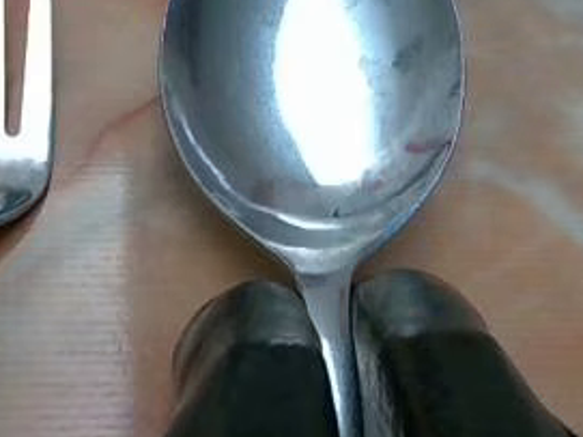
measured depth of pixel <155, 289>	11 cm
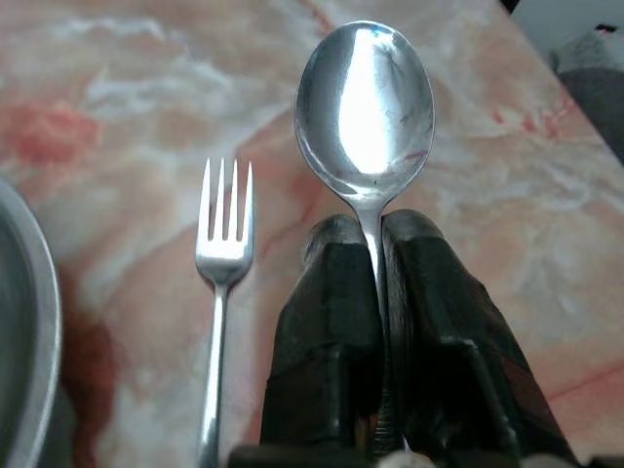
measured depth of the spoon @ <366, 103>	11 cm
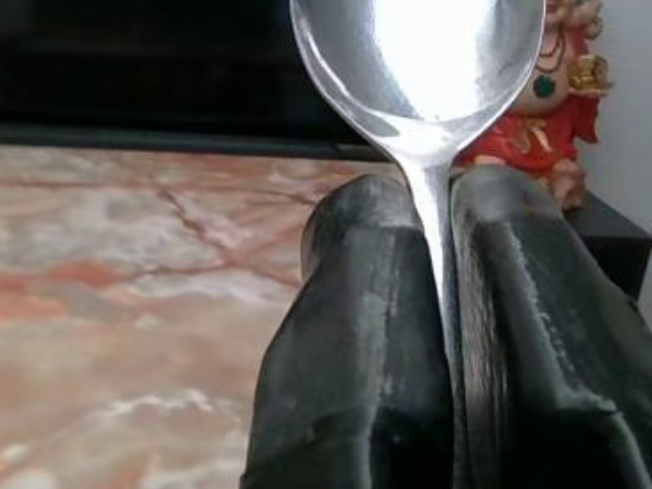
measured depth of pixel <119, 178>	78 cm
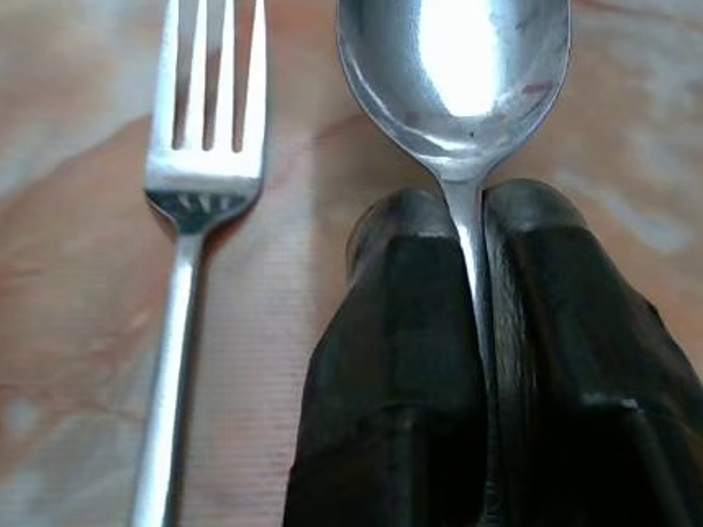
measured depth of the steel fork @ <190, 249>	12 cm
